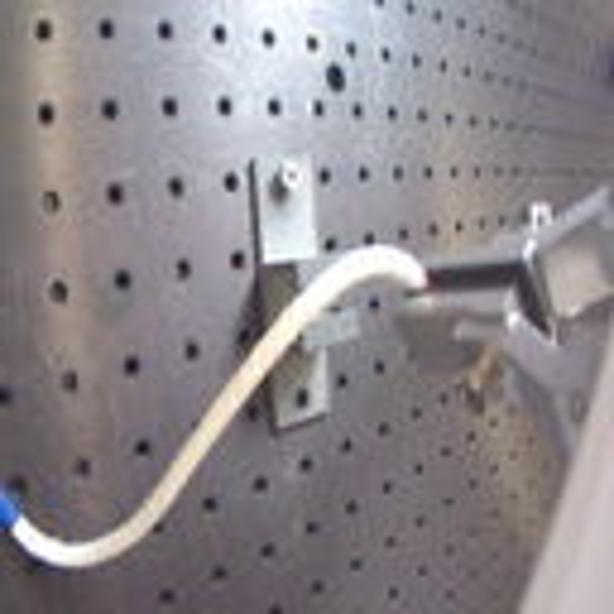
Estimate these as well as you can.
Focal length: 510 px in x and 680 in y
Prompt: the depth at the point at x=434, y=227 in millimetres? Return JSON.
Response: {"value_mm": 282}

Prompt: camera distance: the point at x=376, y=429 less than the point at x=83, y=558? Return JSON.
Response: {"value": false}

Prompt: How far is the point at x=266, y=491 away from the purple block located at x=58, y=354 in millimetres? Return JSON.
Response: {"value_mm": null}

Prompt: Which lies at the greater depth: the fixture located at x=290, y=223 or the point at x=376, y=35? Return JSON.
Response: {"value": "point at x=376, y=35"}

